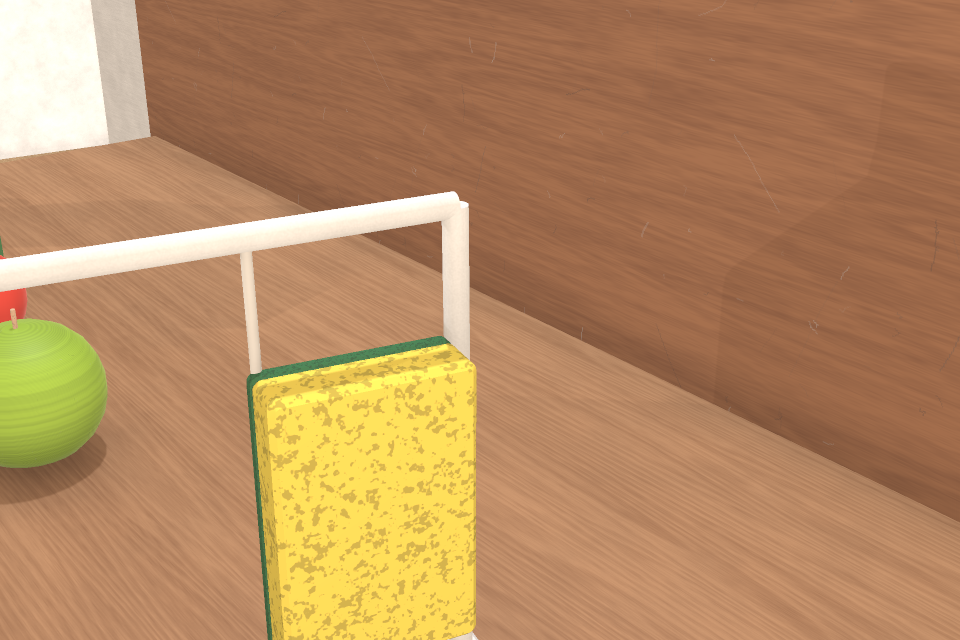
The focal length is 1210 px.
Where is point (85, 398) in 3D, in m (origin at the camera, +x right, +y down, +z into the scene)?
(-0.200, 0.040, 0.613)

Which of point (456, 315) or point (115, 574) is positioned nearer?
point (456, 315)

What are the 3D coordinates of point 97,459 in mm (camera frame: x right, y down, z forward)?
(-203, 74, 641)

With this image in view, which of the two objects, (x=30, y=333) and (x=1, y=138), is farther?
(x=1, y=138)

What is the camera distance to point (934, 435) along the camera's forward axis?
0.581 m

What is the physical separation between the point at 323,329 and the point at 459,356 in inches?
16.28

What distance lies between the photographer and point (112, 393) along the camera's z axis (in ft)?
2.333

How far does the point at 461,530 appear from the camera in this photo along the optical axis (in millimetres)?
410

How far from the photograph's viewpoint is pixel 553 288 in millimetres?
786

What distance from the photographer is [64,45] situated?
3.944 m

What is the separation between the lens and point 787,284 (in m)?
0.629

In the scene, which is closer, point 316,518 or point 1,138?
point 316,518

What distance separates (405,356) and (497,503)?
0.224 metres

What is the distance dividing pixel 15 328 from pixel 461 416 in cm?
32.1

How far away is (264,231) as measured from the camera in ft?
1.189

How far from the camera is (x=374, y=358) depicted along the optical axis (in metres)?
0.391

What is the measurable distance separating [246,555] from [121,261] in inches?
9.78
